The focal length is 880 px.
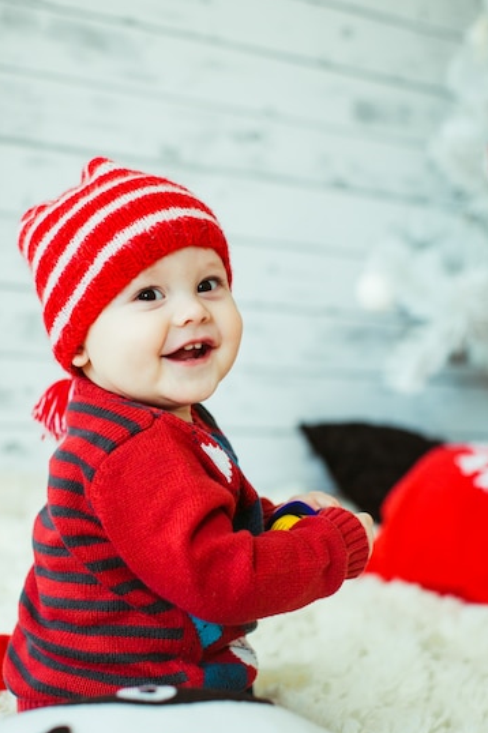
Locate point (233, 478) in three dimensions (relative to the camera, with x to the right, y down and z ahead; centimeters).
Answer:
(-1, 10, 75)

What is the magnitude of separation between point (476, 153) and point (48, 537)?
138 cm

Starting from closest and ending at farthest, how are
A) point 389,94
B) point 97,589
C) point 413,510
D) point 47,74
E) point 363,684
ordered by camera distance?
1. point 97,589
2. point 363,684
3. point 413,510
4. point 47,74
5. point 389,94

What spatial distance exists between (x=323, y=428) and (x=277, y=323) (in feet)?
0.89

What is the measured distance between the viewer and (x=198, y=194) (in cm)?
196

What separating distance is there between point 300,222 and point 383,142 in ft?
0.99

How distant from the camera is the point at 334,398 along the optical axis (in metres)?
2.18

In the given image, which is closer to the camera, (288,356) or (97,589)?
(97,589)

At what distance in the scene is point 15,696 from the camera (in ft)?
2.67

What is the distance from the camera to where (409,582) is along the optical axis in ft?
4.44

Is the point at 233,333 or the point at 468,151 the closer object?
the point at 233,333

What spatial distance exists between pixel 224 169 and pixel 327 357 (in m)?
0.52

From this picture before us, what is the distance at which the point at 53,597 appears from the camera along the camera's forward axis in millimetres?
727

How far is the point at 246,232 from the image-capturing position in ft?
6.60

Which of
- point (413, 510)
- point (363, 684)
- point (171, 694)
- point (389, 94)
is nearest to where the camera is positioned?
point (171, 694)

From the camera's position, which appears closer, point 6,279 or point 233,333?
point 233,333

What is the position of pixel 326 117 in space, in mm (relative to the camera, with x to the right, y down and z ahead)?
(192, -579, 2071)

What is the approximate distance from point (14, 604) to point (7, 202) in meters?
0.97

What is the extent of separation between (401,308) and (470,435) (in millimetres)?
428

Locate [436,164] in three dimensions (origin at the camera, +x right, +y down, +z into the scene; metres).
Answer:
(0.47, -0.49, 2.17)

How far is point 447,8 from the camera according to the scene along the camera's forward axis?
2.19 metres

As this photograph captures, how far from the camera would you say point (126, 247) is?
73cm

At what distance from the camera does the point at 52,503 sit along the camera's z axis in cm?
72
